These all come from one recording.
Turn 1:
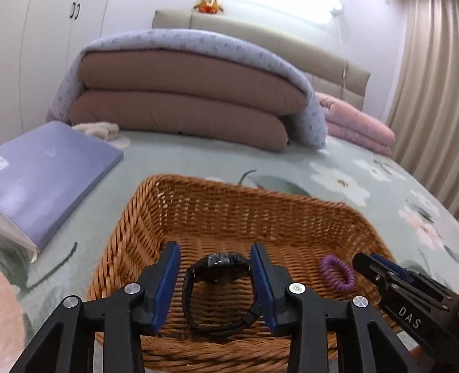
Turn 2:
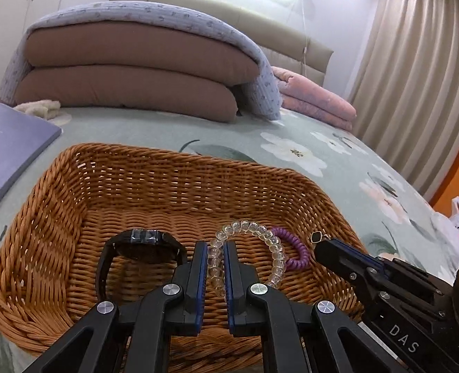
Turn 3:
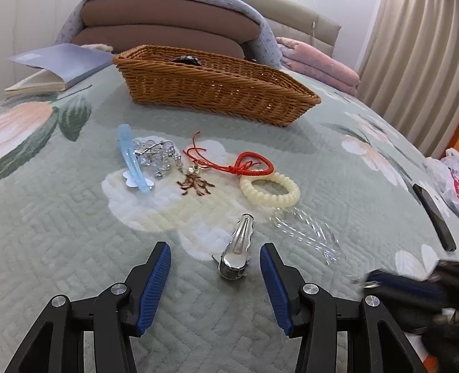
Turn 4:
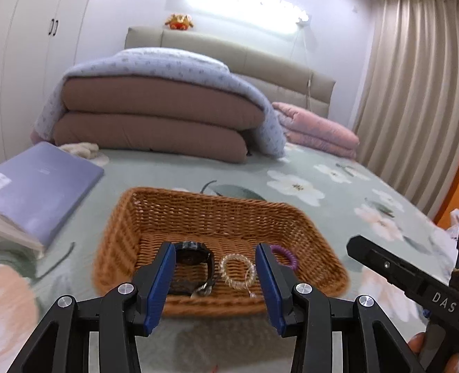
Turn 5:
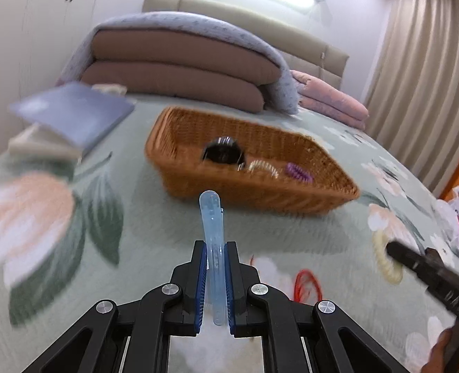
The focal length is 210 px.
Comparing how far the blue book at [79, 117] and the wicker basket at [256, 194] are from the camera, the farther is the blue book.
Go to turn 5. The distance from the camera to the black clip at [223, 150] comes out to twenty-seven centimetres.
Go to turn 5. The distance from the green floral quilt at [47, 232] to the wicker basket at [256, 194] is twenty-three centimetres.
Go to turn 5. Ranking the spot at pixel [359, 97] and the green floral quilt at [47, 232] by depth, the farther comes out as the spot at pixel [359, 97].
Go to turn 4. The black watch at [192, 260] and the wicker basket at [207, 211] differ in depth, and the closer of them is the black watch.
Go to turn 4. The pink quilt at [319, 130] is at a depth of one hundred twenty-eight centimetres.
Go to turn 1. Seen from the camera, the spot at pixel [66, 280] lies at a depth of fifteen centimetres.
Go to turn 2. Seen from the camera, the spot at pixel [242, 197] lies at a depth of twenty-five centimetres.
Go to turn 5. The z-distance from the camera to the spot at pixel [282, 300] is seven centimetres.
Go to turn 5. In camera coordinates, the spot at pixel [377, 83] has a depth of one hundred seventy-four centimetres.
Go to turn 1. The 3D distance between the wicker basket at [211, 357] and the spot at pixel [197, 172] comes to thirty-three centimetres.
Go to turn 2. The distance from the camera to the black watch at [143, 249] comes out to thirteen centimetres.
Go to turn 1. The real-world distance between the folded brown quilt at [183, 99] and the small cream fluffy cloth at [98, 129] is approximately twenty-two centimetres.
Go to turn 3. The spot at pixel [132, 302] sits seven centimetres from the camera.
